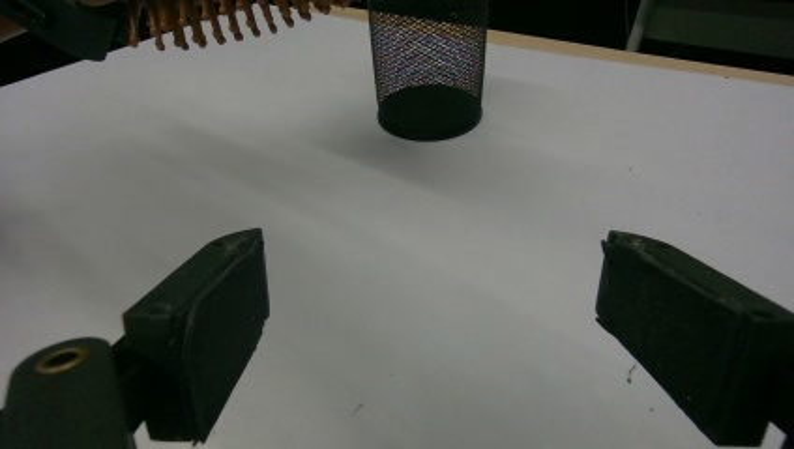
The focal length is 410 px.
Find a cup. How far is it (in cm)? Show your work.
Location: (427, 64)
Edge pixels: (375, 71), (484, 71)
Size in pixels = 484 − 375 = 109 px
Physical size ≈ 7.6 cm
Distance from the camera = focal length × physical size / size in pixels = 410 × 7.6 / 109 = 28.6 cm
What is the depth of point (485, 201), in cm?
24.6
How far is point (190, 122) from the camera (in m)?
0.346
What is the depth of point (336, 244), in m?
0.228
